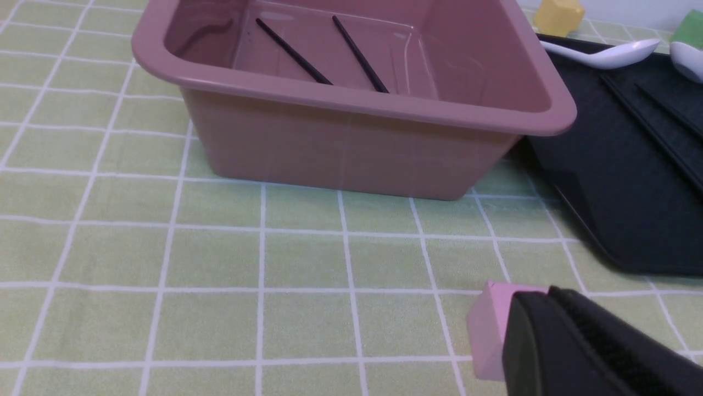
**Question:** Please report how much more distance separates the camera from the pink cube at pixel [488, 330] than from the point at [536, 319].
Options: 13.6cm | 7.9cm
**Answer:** 13.6cm

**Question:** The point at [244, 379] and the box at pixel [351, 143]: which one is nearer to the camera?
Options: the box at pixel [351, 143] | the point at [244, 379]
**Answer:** the point at [244, 379]

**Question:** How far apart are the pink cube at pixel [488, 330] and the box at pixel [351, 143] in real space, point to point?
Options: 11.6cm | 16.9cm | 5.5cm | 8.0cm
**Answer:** 11.6cm

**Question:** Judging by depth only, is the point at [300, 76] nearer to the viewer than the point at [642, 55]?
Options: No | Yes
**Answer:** Yes

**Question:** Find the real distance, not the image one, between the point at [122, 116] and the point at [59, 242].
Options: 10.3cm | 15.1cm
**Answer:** 10.3cm

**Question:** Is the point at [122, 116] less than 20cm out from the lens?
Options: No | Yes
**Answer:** No

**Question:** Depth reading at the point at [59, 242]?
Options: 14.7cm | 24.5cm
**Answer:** 24.5cm

